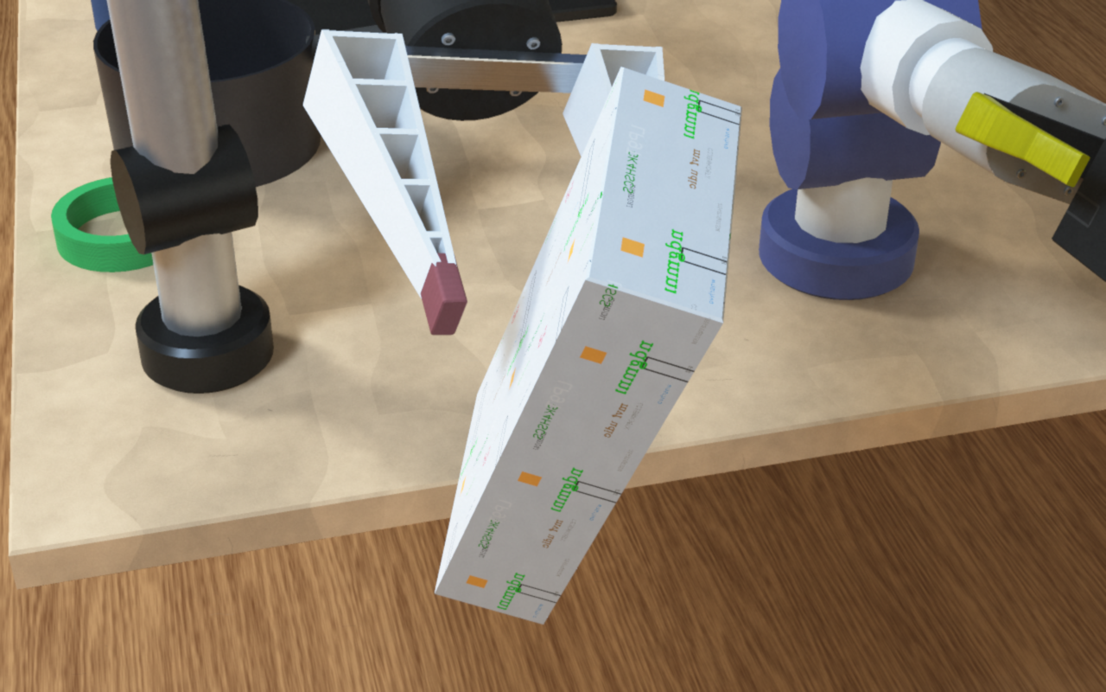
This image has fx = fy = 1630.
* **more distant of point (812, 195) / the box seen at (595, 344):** point (812, 195)
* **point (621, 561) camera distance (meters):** 1.822
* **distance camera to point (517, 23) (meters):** 0.607
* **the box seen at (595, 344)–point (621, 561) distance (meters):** 1.382
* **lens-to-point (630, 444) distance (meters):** 0.494
